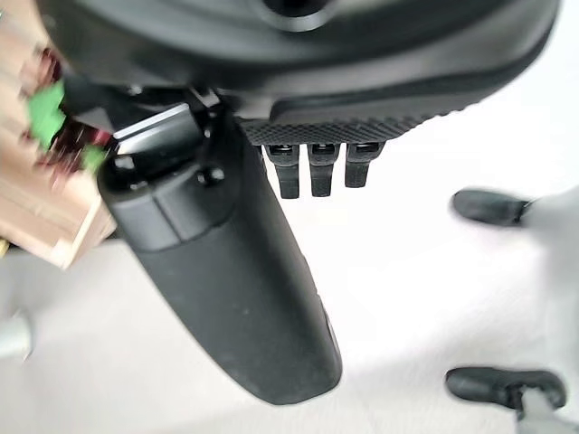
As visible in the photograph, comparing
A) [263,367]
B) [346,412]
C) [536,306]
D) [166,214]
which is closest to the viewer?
[166,214]

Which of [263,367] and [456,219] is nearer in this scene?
[263,367]

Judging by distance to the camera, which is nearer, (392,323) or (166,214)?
(166,214)

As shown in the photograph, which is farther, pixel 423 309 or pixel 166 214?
pixel 423 309

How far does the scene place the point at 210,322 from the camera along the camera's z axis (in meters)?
0.072

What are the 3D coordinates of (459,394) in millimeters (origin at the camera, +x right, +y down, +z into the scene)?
(343, 327, 531)

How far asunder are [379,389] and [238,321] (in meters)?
0.669

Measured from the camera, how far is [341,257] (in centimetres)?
64.5

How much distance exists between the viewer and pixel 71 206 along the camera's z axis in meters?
0.500

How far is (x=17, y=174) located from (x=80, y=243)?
0.214 m

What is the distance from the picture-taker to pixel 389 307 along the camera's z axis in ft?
1.957

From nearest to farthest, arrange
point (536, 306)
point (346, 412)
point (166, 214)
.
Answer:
point (166, 214) < point (536, 306) < point (346, 412)

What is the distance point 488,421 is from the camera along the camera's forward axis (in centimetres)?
51.6

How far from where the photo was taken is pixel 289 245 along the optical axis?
7.8 centimetres

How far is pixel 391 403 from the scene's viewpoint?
0.595 meters

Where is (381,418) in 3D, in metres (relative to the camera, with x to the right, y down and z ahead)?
(0.215, 0.424, 0.606)

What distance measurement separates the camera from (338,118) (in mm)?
66

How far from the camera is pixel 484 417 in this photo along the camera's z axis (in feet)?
1.706

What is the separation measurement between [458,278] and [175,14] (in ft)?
2.070

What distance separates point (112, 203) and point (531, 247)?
25.68 inches

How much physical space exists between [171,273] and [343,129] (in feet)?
0.205

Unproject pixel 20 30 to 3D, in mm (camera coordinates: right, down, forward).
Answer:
(-391, -294, 391)

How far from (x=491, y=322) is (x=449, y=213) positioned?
0.221 m
